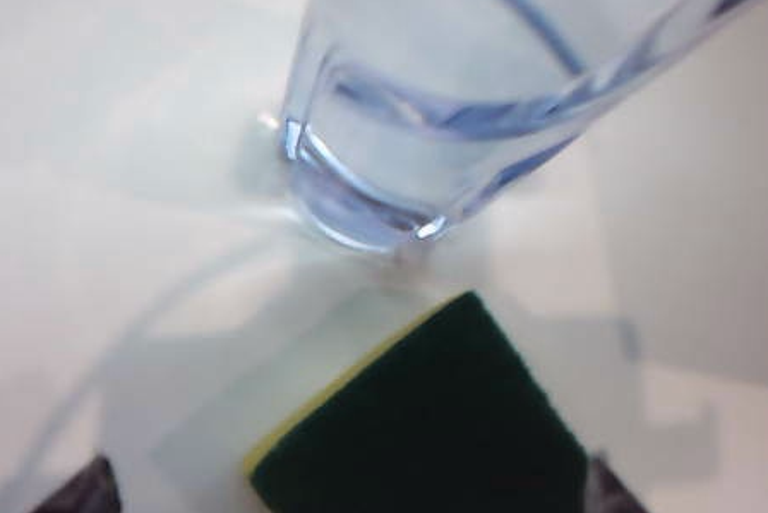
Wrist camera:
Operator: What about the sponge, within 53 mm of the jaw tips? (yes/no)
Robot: No
